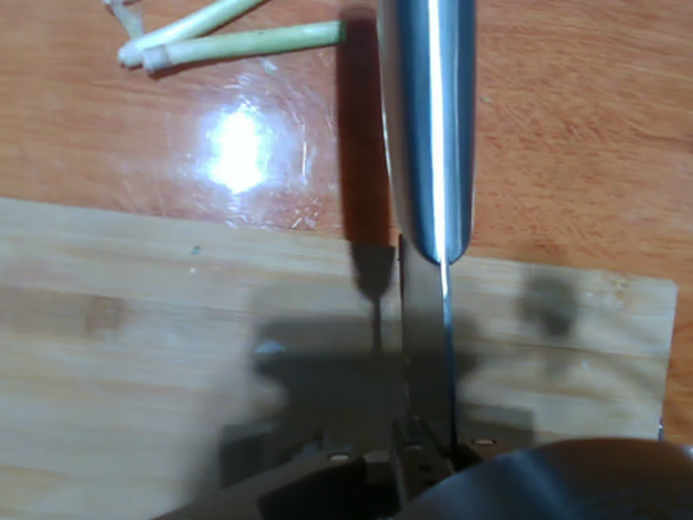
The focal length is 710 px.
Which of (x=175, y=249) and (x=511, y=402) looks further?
(x=511, y=402)

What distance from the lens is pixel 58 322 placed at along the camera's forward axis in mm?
297

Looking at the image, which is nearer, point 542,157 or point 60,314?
point 60,314

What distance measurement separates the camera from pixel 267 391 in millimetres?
310

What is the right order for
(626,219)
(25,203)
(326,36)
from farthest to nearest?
(626,219) → (326,36) → (25,203)

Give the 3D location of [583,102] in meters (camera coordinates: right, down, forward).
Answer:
(0.110, -0.073, 0.341)

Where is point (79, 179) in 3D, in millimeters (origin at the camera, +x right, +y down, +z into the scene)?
(-119, -36, 312)

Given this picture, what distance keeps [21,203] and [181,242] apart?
0.068 metres

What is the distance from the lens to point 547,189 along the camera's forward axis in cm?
33.9

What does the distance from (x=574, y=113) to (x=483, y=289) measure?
0.310 ft

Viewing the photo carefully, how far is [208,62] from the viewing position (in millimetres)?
317

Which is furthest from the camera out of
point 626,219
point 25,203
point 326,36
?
point 626,219

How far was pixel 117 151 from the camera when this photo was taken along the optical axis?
0.313 meters

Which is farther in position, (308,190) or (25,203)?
(308,190)

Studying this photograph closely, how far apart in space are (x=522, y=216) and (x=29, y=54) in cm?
23.4

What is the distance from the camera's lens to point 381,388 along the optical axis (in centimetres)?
31.7

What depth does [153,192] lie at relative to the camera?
0.315 meters

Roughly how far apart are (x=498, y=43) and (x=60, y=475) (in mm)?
275

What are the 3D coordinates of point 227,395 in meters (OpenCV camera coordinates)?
(-0.052, 0.059, 0.307)

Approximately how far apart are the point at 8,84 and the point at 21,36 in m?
0.021

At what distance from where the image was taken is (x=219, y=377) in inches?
12.07

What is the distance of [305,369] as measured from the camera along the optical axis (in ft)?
1.023

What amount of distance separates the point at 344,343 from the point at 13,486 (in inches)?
6.09
